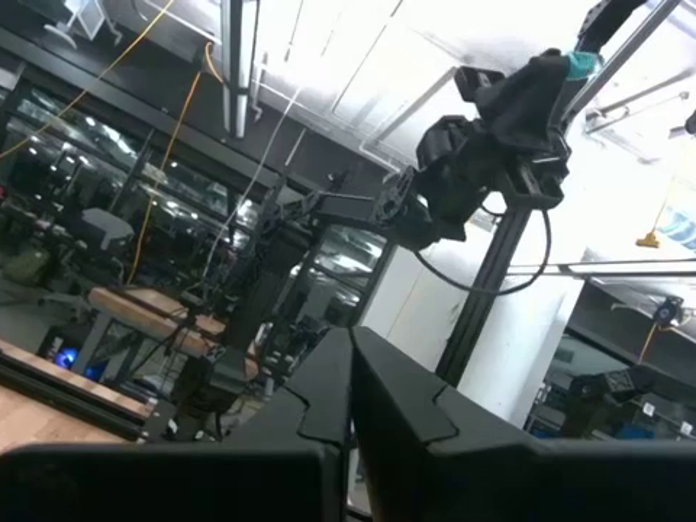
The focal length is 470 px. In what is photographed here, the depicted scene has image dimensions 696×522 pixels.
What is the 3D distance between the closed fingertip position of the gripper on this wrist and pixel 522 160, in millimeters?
413

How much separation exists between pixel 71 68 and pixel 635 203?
5.23 meters

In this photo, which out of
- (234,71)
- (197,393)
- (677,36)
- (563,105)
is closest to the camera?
(563,105)

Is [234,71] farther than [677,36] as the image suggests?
Yes

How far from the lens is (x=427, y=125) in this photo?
432.1 centimetres

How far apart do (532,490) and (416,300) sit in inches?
204.77

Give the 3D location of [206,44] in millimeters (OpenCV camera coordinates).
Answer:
(-1427, -2182, 4619)

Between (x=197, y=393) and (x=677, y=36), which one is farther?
(x=677, y=36)

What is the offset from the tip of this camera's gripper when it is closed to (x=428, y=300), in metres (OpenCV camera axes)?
(0.862, 0.415, 5.091)

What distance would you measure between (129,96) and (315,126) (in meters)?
1.97

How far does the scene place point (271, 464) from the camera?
34mm

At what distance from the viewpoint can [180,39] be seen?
4.67 m

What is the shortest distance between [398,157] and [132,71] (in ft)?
9.64

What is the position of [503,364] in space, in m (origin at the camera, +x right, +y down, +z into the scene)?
(1.499, 1.007, 4.664)

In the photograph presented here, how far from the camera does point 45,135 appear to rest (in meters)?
4.39

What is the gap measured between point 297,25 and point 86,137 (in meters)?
2.45

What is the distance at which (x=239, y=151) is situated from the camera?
4.96 metres

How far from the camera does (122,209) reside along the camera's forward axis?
454.2 centimetres

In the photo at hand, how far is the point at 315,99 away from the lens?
186.22 inches

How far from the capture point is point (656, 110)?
2947mm

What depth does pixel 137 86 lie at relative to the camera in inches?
185.78

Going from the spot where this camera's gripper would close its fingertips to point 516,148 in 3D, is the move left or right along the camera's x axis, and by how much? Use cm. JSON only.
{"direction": "right", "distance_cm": 15.9}

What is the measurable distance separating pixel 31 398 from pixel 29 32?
211.03 inches

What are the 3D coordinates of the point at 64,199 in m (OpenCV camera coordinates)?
(-2.754, -0.600, 4.331)

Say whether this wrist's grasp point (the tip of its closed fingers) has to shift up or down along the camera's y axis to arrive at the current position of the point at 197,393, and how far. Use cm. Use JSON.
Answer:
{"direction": "down", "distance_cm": 18.3}

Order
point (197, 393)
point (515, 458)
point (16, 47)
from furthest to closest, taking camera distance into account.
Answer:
point (16, 47)
point (197, 393)
point (515, 458)

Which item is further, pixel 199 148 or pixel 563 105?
pixel 199 148
